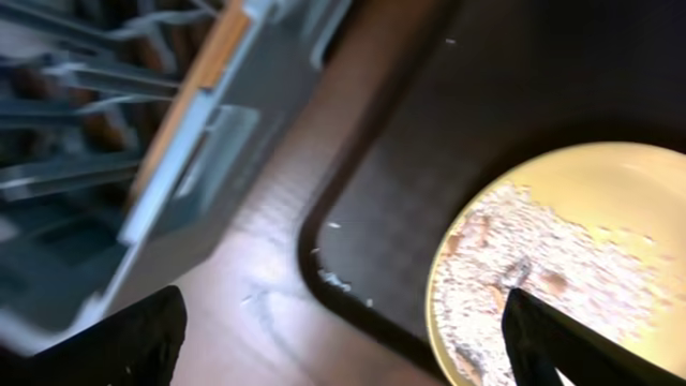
### Please tell me whether the spot at pixel <426, 222> or the spot at pixel <191, 187> is farther from the camera.
Farther: the spot at pixel <426, 222>

### is the spot at pixel <496, 323> closer than 0.1 meters to the camera
nope

### Is the spot at pixel <389, 54> less than 0.3 meters out from the lens?
yep

### How far into the scene is the spot at pixel <233, 153>, counting from the camera? Answer in m.
The depth is 0.161 meters.

### Distance of the spot at pixel <415, 370> from the lens? Answer in m.
I'd estimate 0.241 meters.

